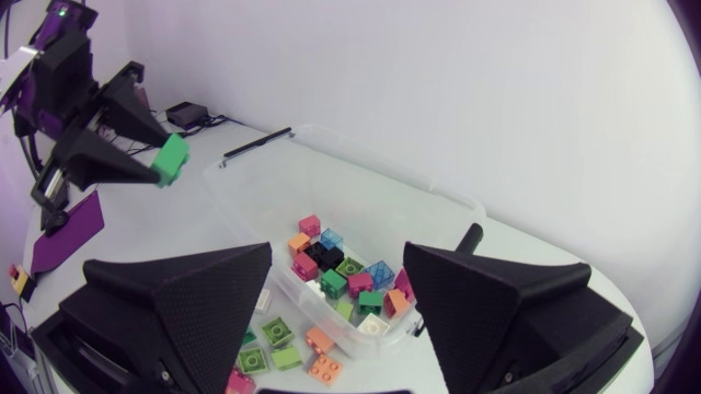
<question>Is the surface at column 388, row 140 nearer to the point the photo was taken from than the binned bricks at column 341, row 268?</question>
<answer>no</answer>
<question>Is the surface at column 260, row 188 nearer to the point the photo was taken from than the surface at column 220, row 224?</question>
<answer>yes</answer>
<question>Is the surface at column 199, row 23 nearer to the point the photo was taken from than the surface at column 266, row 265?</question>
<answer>no</answer>
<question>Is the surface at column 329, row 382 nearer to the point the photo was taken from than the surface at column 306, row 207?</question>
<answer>yes</answer>
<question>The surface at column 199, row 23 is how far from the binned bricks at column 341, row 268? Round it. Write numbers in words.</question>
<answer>ninety-seven centimetres</answer>
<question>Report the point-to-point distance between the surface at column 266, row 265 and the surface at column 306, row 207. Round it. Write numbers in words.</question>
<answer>thirty-three centimetres</answer>
